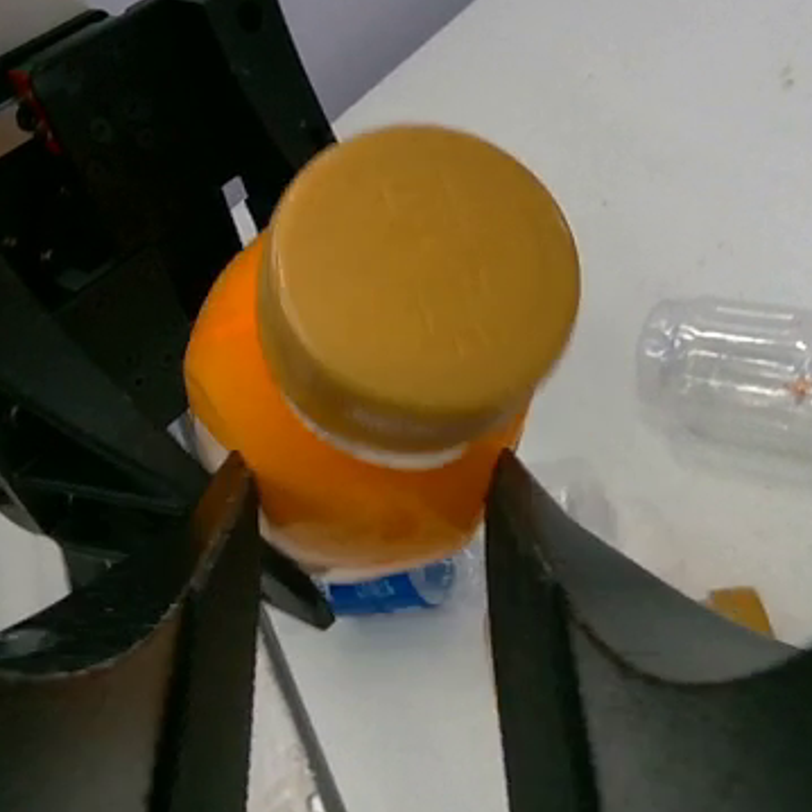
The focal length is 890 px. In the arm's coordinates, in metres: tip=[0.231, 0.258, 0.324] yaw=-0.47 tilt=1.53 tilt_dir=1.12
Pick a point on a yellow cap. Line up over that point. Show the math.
Yellow cap: pixel (417, 290)
Going straight down, the gripper lands at: (380, 444)
Error right in the image ≈ 0.022 m
Error up in the image ≈ 0.002 m
Image right, in the arm's axes = (cos(yaw), sin(yaw)) = (cos(-0.47), sin(-0.47)) = (0.892, -0.453)
Image up, in the arm's axes = (-sin(yaw), cos(yaw)) = (0.453, 0.892)
Move = error right · image right + error up · image up = 0.022 · (0.892, -0.453) + 0.002 · (0.453, 0.892) = (0.021, -0.008) m
Target = tip + move = (0.231, 0.258) + (0.021, -0.008) = (0.252, 0.250) m
Length of the move = √(0.021² + (-0.008)²) = 0.022 m
Lined up to begin with (within 0.02 m)? 0.022 ≥ 0.02, so no
